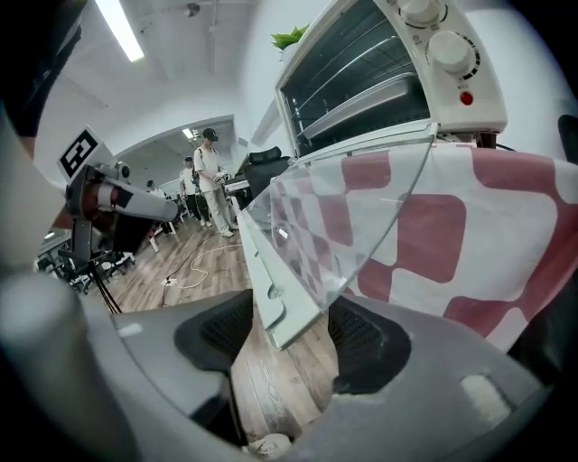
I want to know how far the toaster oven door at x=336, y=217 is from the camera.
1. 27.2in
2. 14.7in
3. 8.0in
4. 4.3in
3.
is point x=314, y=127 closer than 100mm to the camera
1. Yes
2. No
2.
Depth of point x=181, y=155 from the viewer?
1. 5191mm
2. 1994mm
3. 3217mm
3.
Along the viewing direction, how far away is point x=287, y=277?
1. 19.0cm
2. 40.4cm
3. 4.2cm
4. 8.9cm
4.
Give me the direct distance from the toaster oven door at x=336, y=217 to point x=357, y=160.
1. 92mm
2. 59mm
1.
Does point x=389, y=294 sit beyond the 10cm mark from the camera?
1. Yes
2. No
1.
